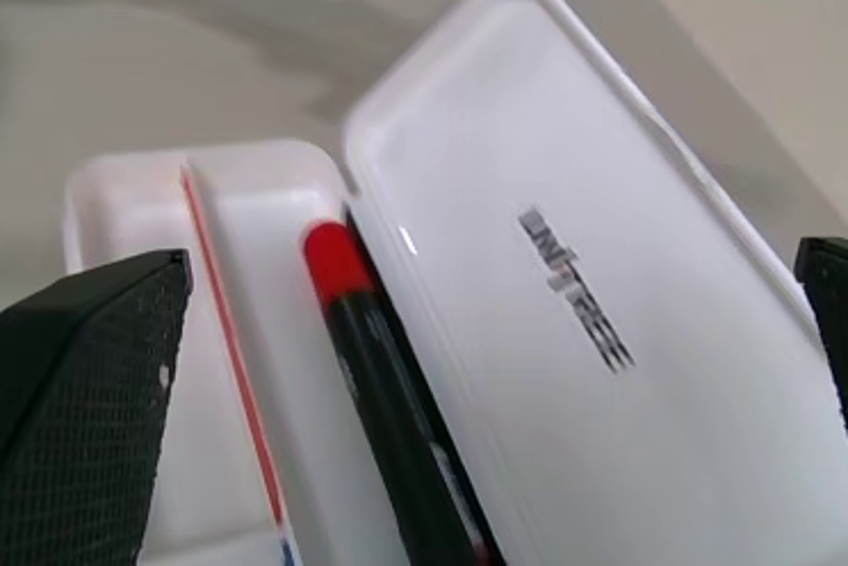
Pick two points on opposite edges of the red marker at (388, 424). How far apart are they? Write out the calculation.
Actual size ≈ 1.5 cm
Endpoints: (368, 433), (423, 411)
Size in the image = √((423 - 368)² + (433 - 411)²) = 59 px
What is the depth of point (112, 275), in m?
0.087
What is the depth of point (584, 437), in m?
0.223
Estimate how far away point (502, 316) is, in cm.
25.2
